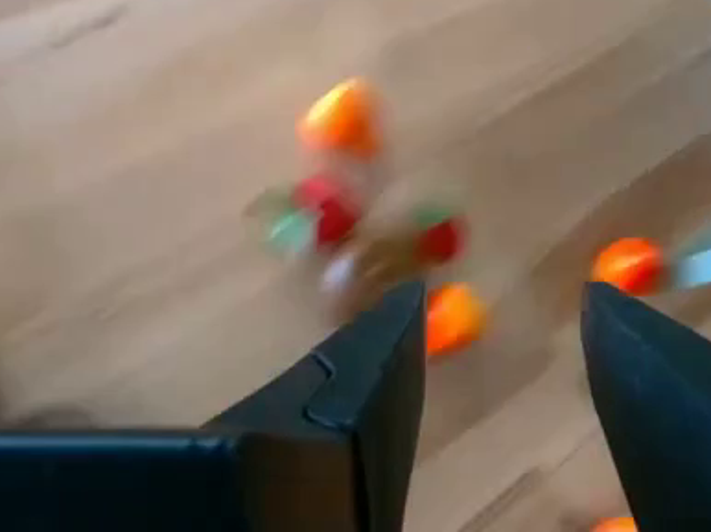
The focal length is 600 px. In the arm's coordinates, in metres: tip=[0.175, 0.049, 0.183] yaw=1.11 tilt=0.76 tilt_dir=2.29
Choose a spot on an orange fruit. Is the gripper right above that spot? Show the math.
Orange fruit: pixel (629, 266)
Spot straight below the gripper: (333, 373)
Gap right in the picture ≈ 0.137 m
Gap up in the picture ≈ 0.051 m
Picture right, in the arm's axes = (cos(yaw), sin(yaw)) = (cos(1.11), sin(1.11)) = (0.445, 0.896)
Picture up, in the arm's axes = (-sin(yaw), cos(yaw)) = (-0.896, 0.445)
Move = gap right · picture right + gap up · picture up = 0.137 · (0.445, 0.896) + 0.051 · (-0.896, 0.445) = (0.015, 0.145) m
Goal = tip + move = (0.175, 0.049) + (0.015, 0.145) = (0.190, 0.194) m
Length of the move = √(0.015² + 0.145²) = 0.146 m
Lined up (within 0.02 m)? 0.146 ≥ 0.02, so no
